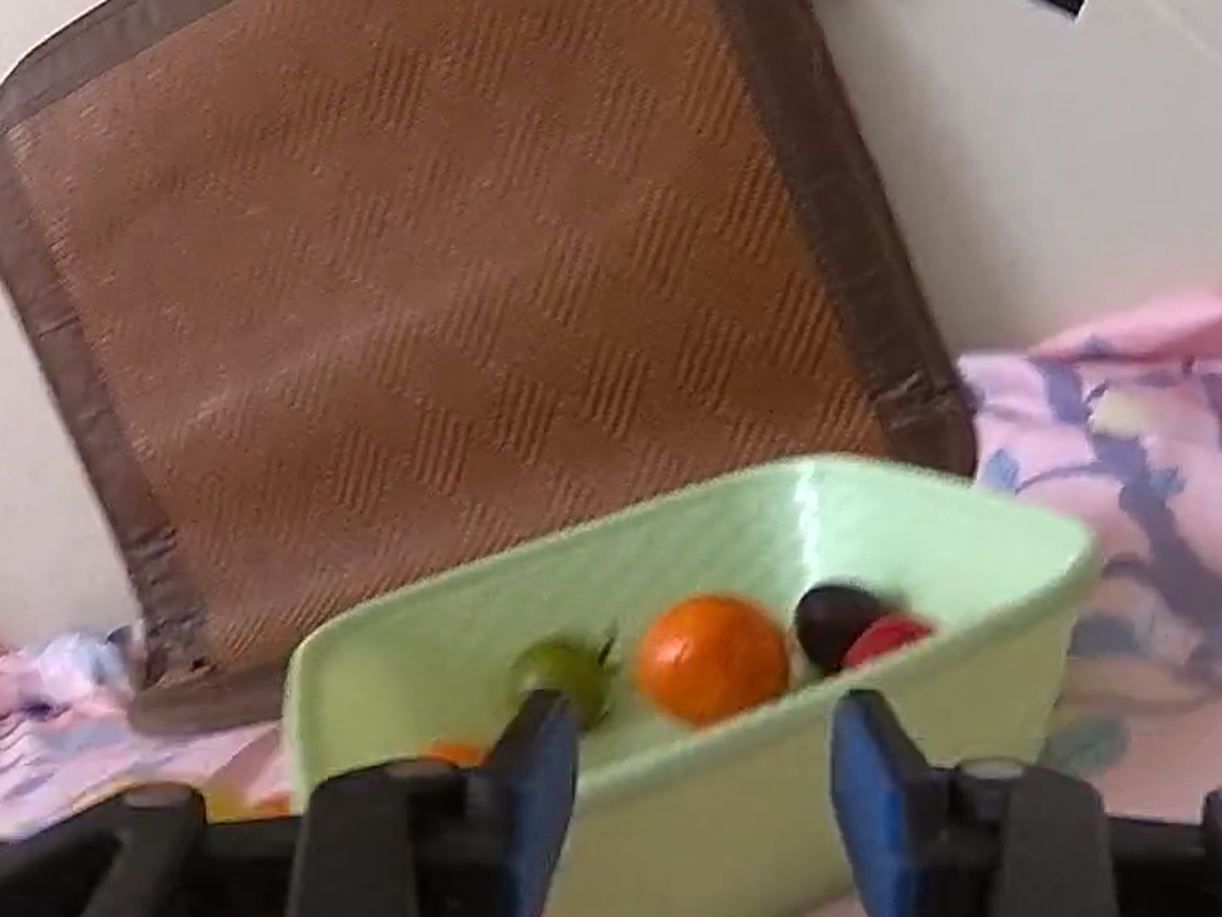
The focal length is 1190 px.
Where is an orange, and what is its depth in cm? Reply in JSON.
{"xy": [708, 655], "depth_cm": 29.5}
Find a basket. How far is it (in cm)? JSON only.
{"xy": [700, 835], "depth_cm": 20.7}
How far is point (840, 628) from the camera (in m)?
0.307
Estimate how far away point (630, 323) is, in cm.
47.5
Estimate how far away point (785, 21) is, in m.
0.448
